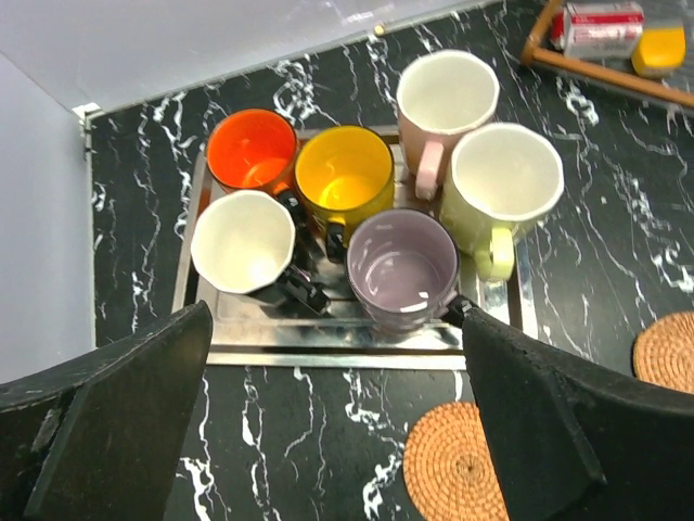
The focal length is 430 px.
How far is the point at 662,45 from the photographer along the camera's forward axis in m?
0.432

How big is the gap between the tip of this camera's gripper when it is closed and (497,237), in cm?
20.6

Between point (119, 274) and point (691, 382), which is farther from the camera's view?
point (119, 274)

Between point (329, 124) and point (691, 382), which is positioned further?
point (329, 124)

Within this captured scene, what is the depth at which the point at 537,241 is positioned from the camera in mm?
412

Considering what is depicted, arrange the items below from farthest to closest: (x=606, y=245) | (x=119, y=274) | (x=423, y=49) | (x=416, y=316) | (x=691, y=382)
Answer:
(x=423, y=49) → (x=119, y=274) → (x=606, y=245) → (x=691, y=382) → (x=416, y=316)

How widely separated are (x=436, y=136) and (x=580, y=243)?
0.614 feet

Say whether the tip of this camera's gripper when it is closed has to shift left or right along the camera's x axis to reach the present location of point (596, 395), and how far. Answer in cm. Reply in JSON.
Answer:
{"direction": "right", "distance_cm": 4.6}

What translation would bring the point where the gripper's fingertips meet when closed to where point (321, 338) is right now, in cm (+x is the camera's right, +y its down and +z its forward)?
(-1.5, 5.3, 25.9)

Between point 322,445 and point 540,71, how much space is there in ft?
1.508

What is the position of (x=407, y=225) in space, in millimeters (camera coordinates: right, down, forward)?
(57, -31, 354)

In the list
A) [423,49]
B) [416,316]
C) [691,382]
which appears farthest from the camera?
[423,49]

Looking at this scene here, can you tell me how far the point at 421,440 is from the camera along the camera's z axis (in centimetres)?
36.4

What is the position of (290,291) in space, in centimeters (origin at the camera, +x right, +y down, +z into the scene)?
(-3.8, 2.2, 33.1)

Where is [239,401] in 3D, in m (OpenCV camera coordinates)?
(-0.094, 0.130, 0.401)

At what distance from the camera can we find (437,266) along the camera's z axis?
36.4 centimetres

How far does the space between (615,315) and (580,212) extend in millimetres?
104

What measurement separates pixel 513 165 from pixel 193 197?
0.331 metres

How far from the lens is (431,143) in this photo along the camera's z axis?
34.5 centimetres

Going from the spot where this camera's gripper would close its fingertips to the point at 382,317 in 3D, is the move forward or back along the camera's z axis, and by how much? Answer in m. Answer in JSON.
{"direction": "forward", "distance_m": 0.194}

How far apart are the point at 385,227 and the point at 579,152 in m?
0.239

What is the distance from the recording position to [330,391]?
0.392 meters

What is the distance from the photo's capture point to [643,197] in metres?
0.411

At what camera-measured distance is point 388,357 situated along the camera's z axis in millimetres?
386

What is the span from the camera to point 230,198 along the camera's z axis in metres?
0.341

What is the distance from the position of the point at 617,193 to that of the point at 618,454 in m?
0.431

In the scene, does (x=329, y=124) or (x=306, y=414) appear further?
(x=329, y=124)
